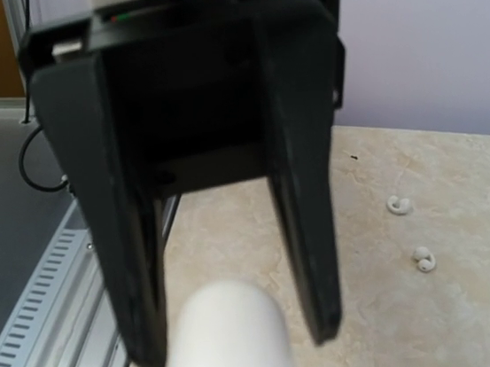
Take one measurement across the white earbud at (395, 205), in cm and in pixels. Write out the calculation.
Real size ≈ 2.9 cm
Edge pixels: (386, 205), (410, 205)
Size in pixels = 410 - 386 = 24 px
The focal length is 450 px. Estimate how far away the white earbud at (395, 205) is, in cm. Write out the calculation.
Depth = focal length * real size / size in pixels = 450 * 2.9 / 24 = 54.4 cm
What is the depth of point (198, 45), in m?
0.118
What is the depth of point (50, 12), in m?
0.678
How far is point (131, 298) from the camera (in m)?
0.094
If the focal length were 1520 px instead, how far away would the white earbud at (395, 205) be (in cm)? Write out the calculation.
Depth = focal length * real size / size in pixels = 1520 * 2.9 / 24 = 183.7 cm
